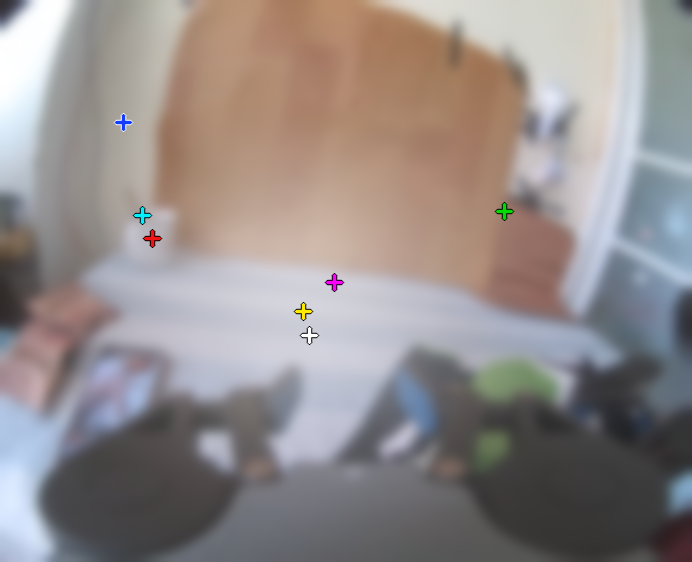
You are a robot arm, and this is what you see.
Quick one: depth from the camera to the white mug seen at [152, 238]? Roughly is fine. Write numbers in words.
forty-five centimetres

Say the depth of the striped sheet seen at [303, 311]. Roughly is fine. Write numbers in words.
forty-four centimetres

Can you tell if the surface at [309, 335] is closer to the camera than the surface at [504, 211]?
yes

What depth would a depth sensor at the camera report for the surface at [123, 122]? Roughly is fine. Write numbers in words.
forty-five centimetres

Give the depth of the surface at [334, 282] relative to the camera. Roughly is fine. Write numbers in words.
fifty-eight centimetres

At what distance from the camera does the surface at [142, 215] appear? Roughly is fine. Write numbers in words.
forty-eight centimetres

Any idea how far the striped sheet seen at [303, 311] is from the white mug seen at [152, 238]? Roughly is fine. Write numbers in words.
twenty-eight centimetres

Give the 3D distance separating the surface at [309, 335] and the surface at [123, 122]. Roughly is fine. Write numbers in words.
fifty-six centimetres

